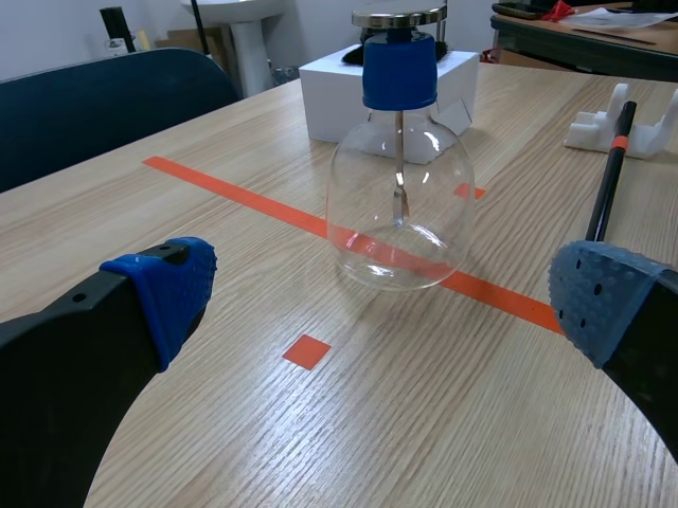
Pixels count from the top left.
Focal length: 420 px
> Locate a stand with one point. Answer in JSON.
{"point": [590, 132]}
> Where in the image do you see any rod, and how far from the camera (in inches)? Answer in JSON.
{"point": [610, 180], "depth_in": 12.5}
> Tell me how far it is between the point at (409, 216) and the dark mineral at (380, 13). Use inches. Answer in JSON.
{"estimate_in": null}
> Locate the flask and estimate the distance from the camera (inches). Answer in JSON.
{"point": [400, 180], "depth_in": 8.7}
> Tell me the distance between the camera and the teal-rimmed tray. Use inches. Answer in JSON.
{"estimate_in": null}
